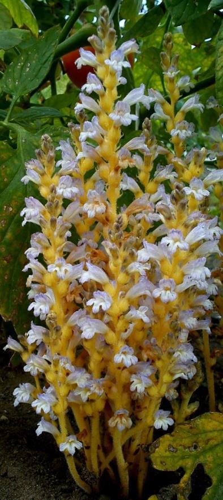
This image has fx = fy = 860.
What gripper opening do I need for the pale purple flower at (95,200)? I need it in metres.

0.009

I'm trying to tell which is farther from the camera, the yellow flower stem at (209,371) or the pale purple flower at (95,200).

yellow flower stem

Guess how far the red tomato fruit at (84,69) is from the lens. I need it in metres.

0.635

dist the pale purple flower at (95,200) to the yellow flower stem at (209,371)? I need it in metres.

0.130

The length of the red tomato fruit at (84,69) is what? I need it in metres.

0.053

